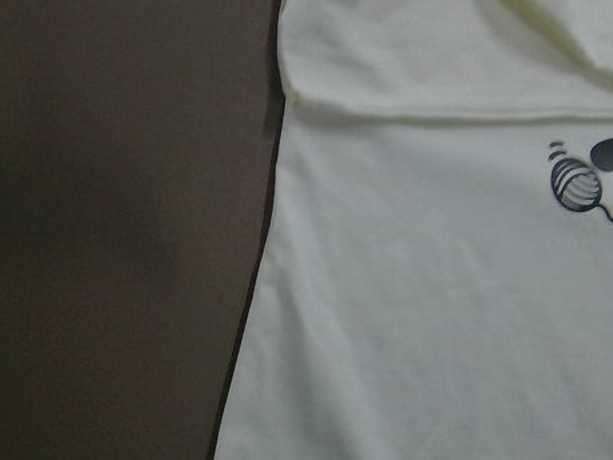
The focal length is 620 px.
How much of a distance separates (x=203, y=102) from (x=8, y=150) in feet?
0.29

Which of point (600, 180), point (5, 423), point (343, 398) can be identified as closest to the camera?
point (5, 423)

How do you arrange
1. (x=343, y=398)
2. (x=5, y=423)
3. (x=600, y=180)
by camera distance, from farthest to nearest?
(x=600, y=180)
(x=343, y=398)
(x=5, y=423)

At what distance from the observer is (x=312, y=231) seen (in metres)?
0.30

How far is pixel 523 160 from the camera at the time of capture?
326 millimetres

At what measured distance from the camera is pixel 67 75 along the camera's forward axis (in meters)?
0.28

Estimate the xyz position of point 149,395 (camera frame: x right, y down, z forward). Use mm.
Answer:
(-69, 73, 273)

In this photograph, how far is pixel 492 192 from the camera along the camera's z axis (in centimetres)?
32.0

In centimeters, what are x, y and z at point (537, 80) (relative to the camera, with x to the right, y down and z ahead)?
(12.3, -8.0, 33.4)

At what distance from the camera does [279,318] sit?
0.950 ft

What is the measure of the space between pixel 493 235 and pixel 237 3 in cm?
17.2

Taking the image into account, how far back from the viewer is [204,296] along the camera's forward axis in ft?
0.93

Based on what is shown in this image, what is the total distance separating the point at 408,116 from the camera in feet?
1.03

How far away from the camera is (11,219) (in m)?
0.27

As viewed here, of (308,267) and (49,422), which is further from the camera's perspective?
(308,267)

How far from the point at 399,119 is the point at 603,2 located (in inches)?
5.58

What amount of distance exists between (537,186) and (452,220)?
0.05m

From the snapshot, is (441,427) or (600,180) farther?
(600,180)

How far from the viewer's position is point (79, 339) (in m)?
0.27

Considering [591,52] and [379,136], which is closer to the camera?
[379,136]

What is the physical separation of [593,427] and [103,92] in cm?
28.9

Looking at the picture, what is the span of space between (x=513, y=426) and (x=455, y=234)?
9.6 cm

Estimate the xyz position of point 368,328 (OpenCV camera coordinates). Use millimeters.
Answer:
(30, 47, 300)
